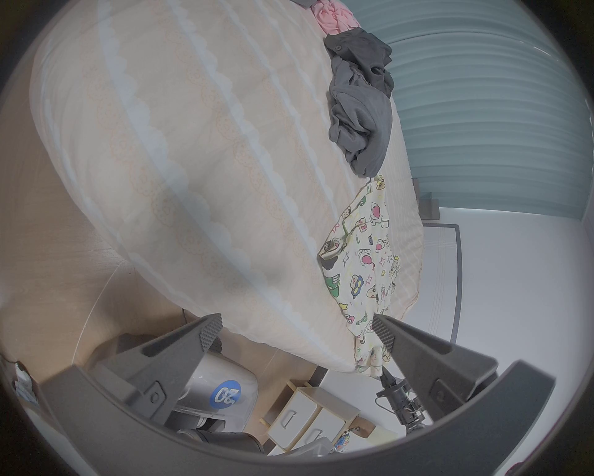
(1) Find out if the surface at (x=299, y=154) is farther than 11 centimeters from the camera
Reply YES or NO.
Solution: YES
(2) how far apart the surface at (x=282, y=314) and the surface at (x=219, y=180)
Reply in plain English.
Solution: They're about 16.0 centimeters apart.
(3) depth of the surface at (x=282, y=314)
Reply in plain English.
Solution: Depth: 18.5 centimeters.
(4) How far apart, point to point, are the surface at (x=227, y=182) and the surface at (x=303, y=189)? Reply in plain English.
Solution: roughly 9.3 centimeters
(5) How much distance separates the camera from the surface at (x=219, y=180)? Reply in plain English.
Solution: Around 11.8 centimeters.
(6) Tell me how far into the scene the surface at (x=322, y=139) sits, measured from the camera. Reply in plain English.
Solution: That's 21.5 centimeters.
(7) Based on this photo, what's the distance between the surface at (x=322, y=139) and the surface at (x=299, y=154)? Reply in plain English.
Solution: Straight line: 6.7 centimeters.
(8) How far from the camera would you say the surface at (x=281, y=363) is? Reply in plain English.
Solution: The depth is 79.0 centimeters.
